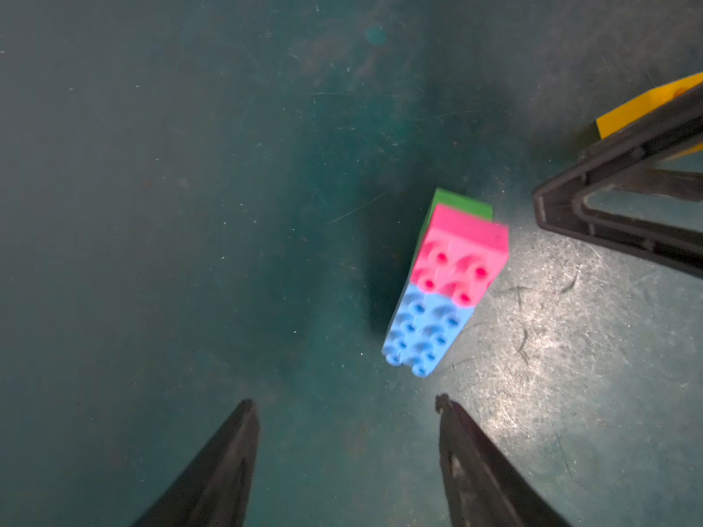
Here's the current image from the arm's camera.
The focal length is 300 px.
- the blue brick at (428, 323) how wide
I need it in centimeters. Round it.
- 3 centimeters.
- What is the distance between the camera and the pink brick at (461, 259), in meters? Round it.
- 0.13 meters.
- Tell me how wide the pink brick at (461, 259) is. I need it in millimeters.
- 34 millimeters.
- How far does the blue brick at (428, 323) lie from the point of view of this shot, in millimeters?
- 150 millimeters.
